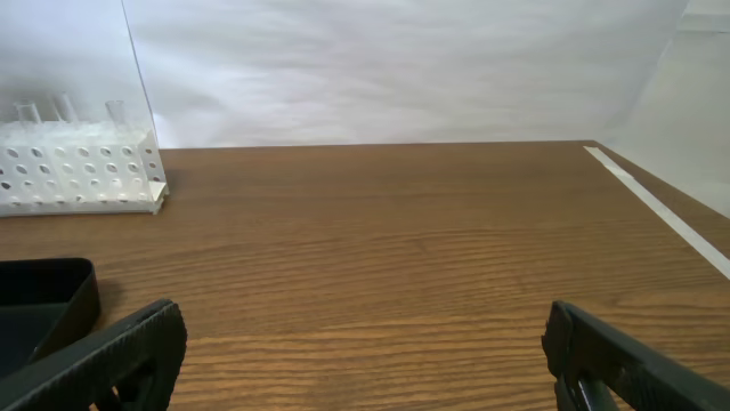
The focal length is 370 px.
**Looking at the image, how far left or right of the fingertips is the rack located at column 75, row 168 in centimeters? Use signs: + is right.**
-33.1

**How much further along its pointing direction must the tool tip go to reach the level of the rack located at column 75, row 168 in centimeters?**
26.9

